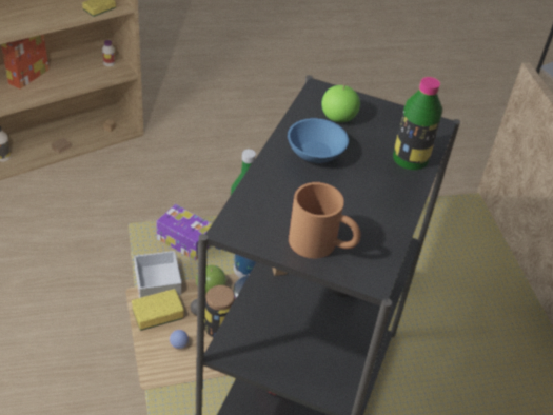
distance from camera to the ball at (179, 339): 1.8m
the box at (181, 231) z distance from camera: 2.0m
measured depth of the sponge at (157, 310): 1.8m
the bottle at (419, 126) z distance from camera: 1.3m
